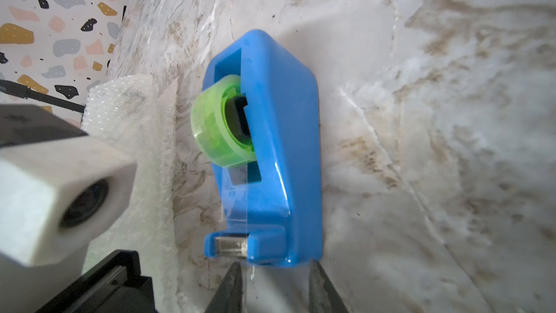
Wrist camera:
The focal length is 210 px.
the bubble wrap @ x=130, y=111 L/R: Left.
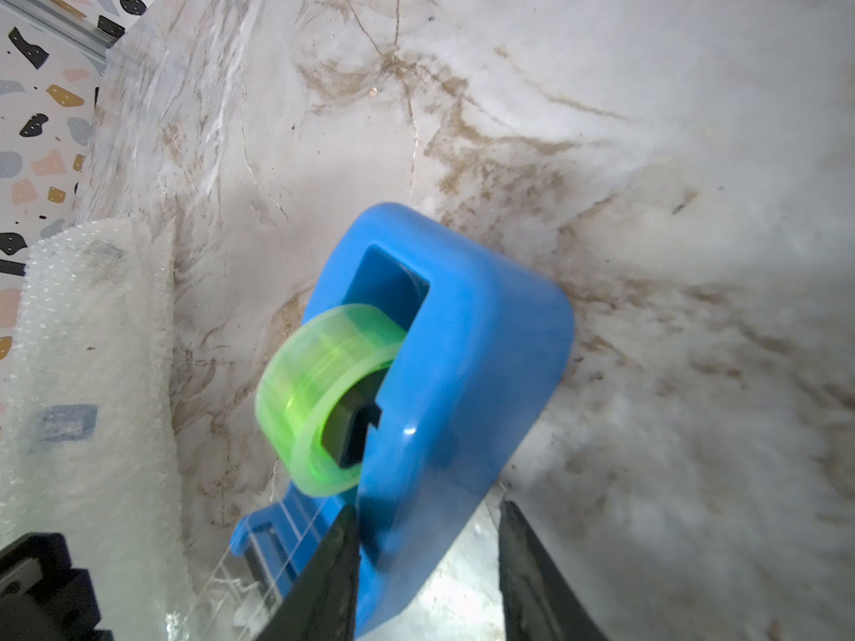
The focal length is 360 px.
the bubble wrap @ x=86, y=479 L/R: Left.
